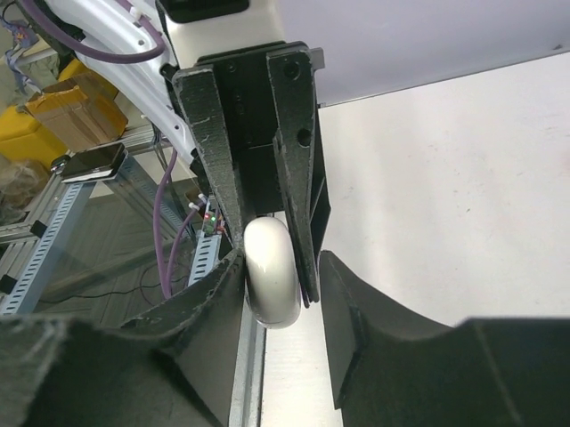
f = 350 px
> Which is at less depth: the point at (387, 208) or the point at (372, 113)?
the point at (387, 208)
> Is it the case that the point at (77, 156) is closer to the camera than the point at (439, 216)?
no
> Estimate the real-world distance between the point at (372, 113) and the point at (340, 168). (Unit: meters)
about 0.140 meters
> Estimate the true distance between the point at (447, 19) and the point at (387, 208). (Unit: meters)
about 0.398 meters
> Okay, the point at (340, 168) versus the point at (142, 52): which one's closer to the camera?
the point at (142, 52)
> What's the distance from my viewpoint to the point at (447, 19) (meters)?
about 0.622 meters
